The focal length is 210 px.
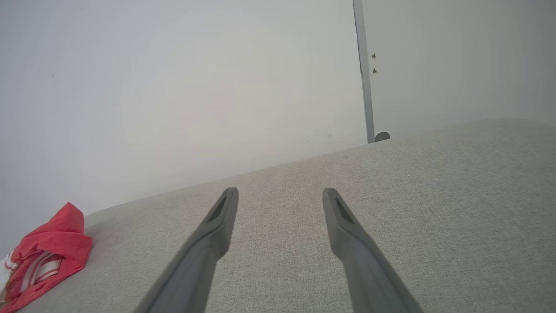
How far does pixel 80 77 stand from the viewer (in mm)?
547

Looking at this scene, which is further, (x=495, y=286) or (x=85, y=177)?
(x=85, y=177)

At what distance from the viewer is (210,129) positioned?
0.615 meters

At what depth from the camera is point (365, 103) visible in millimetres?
572

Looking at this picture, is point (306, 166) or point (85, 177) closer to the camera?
point (306, 166)

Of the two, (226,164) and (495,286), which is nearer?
(495,286)

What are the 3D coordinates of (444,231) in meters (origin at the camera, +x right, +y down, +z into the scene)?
(0.165, 0.060, 0.210)

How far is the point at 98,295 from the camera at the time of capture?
0.911 feet

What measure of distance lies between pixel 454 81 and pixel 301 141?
1.418 feet

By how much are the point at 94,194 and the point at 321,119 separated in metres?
0.839

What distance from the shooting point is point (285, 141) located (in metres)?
0.623

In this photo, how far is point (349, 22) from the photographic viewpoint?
0.478 m

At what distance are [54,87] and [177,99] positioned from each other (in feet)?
1.142

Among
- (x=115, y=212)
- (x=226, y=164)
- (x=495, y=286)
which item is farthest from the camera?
(x=226, y=164)

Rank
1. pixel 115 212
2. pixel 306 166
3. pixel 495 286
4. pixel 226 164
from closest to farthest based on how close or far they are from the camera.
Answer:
pixel 495 286 < pixel 306 166 < pixel 115 212 < pixel 226 164

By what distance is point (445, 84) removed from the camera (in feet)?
1.829

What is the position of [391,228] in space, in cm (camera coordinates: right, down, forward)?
(12.2, 6.1, 23.2)

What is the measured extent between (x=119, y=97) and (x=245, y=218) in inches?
21.33

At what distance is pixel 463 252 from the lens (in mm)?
189

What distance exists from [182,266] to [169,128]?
2.108 feet

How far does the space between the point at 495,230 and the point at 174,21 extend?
0.667 m

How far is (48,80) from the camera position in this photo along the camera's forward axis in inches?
21.69

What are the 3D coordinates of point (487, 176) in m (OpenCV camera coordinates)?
(0.253, 0.005, 0.251)
